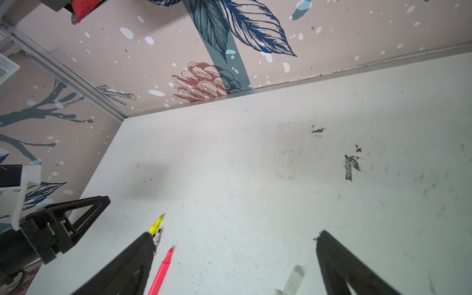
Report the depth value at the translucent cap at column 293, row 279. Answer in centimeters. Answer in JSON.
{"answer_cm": 25.7}

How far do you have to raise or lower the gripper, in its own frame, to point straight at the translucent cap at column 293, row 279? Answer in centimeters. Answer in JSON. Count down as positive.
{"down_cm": 20.0}

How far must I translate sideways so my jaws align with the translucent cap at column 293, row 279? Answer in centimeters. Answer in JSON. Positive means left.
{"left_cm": -9.0}

